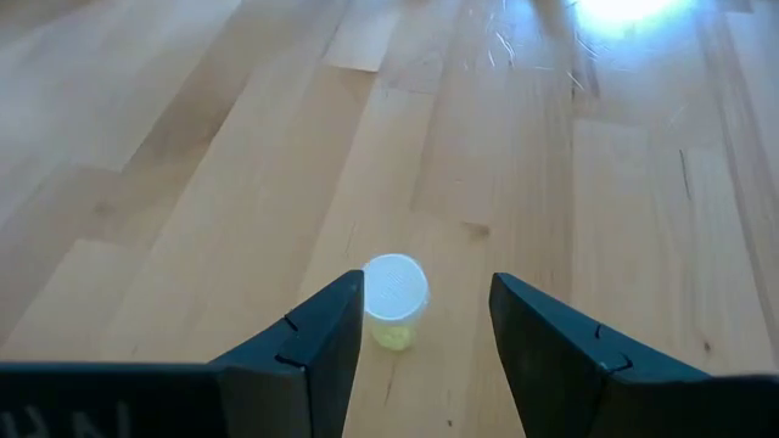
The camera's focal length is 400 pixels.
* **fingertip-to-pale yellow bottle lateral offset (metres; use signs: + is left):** +0.009
